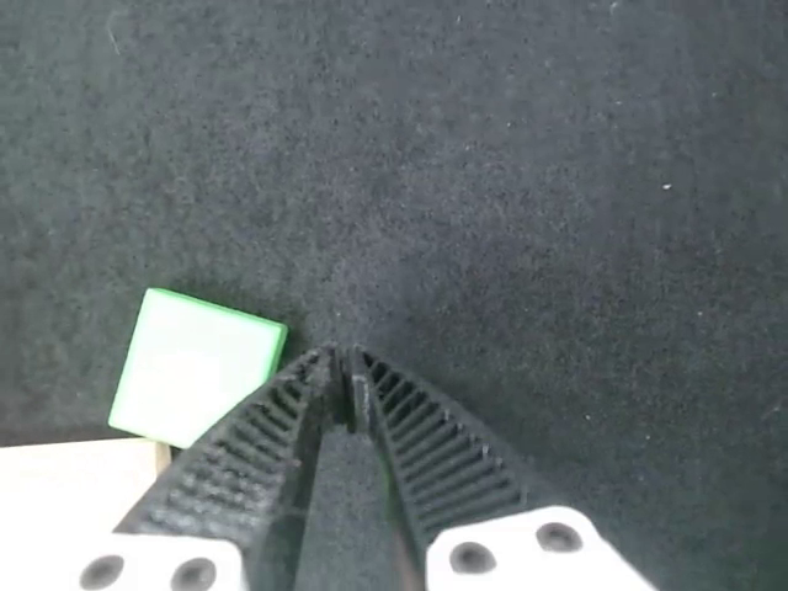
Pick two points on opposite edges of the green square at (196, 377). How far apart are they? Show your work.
Physical size ≈ 3.5 cm
Endpoints: (176, 446), (218, 305)
Size in the image = √((218 − 176)² + (446 − 305)²) = 147 px
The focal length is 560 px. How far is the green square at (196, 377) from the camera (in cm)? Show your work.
Distance from the camera = focal length × physical size / size in the image = 560 × 3.5 / 147 = 13.3 cm
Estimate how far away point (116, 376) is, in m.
0.147
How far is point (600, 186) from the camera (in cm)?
13.9
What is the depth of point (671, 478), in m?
0.136
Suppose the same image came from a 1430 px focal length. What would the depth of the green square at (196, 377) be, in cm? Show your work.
Distance from the camera = focal length × physical size / size in the image = 1430 × 3.5 / 147 = 34.0 cm
